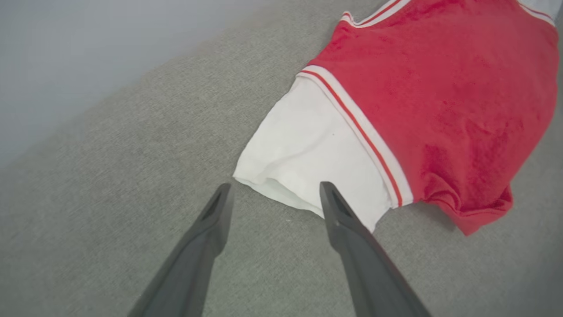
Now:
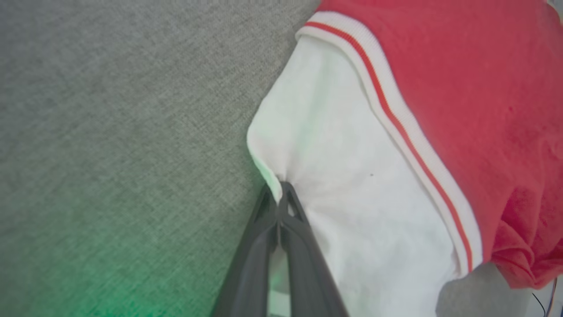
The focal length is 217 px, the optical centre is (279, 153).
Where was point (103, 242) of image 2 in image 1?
[213, 153]
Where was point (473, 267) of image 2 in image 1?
[403, 198]
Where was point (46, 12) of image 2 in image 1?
[200, 80]
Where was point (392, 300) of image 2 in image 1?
hidden
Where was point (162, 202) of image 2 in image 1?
[233, 142]
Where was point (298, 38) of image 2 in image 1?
[296, 81]
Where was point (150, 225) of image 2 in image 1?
[228, 149]
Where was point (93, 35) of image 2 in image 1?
[215, 87]
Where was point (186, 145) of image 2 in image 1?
[244, 123]
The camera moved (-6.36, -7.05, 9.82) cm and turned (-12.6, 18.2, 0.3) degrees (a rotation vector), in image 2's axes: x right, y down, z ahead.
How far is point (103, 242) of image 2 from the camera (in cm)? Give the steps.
Match in image 1: (213, 153)
Lens distortion: too large to triangulate
Depth ≈ 7.0 cm
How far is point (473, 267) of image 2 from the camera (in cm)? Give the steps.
Match in image 1: (403, 198)
Lens distortion: too large to triangulate
Depth ≈ 11.7 cm
